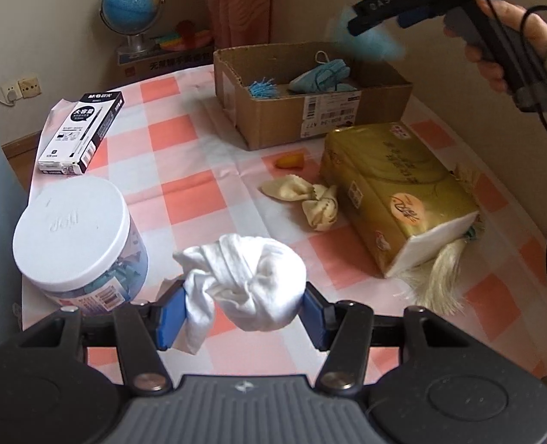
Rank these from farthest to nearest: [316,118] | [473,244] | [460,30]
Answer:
[316,118]
[473,244]
[460,30]

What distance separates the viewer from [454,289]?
259 millimetres

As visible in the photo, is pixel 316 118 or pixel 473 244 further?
pixel 316 118

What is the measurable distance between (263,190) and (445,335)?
25.0cm

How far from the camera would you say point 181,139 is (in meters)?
0.360

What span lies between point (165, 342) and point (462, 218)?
242 millimetres

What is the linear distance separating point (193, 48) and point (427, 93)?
2.590 ft

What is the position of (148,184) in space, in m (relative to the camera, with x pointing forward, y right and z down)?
(0.315, -0.130, -0.040)

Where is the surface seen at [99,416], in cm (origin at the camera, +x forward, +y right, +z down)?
(4.4, -3.1, 3.7)

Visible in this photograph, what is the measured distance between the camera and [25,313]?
21.3 centimetres

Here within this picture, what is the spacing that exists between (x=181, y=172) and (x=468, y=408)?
0.324 m

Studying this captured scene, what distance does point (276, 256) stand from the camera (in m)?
0.138

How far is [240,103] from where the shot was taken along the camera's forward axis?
0.328 m

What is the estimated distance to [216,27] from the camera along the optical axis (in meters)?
0.836

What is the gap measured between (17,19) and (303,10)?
1014mm

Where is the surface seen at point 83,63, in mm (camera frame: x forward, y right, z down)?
(971, -730, -620)

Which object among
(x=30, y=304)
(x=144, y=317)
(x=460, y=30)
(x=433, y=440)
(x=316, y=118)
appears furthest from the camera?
(x=316, y=118)

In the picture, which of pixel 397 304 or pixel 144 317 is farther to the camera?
pixel 397 304

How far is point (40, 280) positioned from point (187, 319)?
12.3 cm

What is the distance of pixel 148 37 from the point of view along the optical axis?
1010 mm

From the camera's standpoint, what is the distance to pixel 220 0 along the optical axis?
738mm

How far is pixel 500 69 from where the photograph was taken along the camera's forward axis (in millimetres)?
183

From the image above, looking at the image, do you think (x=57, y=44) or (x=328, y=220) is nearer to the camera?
(x=328, y=220)
